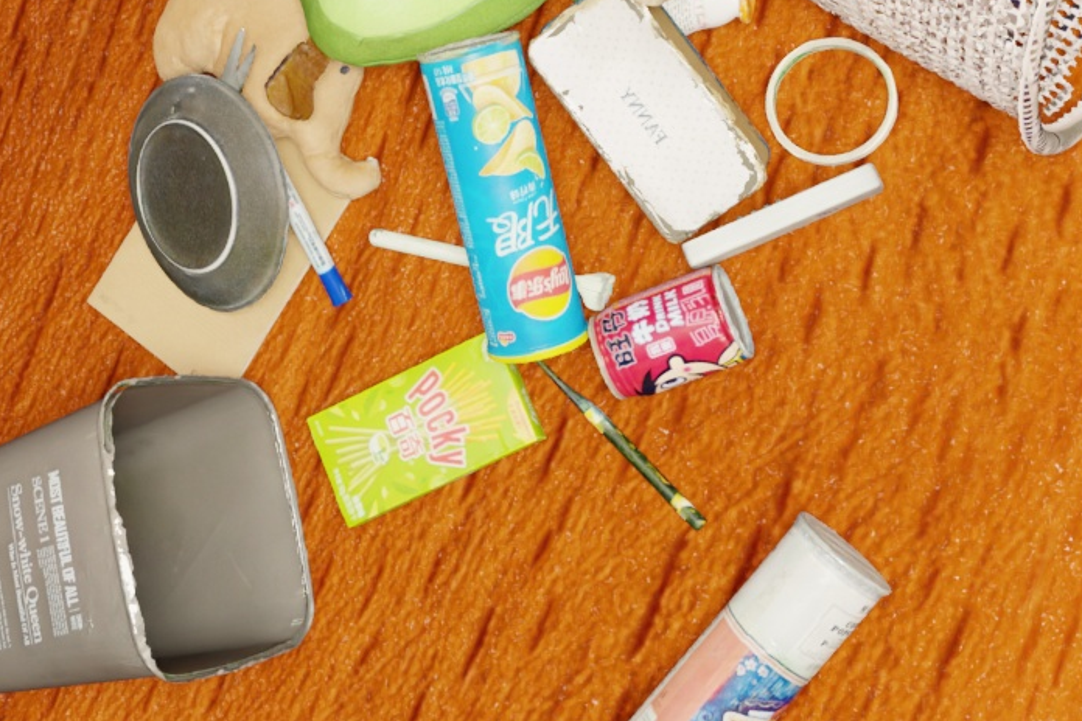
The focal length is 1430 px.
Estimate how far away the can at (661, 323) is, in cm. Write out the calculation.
Edges: (597, 364), (741, 307)
Actual size across the view ≈ 10.2 cm
Size in pixels = √((741 - 597)² + (364 - 307)²) = 155 px
Depth = focal length × actual size / size in pixels = 1430 × 10.2 / 155 = 94.1 cm
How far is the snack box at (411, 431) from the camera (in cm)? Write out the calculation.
Edges: (325, 470), (522, 378)
Actual size across the view ≈ 15.4 cm
Size in pixels = √((522 - 325)² + (470 - 378)²) = 217 px
Depth = focal length × actual size / size in pixels = 1430 × 15.4 / 217 = 101.5 cm
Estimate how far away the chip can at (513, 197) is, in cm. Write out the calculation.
Edges: (465, 41), (540, 361)
Actual size across the view ≈ 21.7 cm
Size in pixels = √((540 - 465)² + (361 - 41)²) = 329 px
Depth = focal length × actual size / size in pixels = 1430 × 21.7 / 329 = 94.3 cm
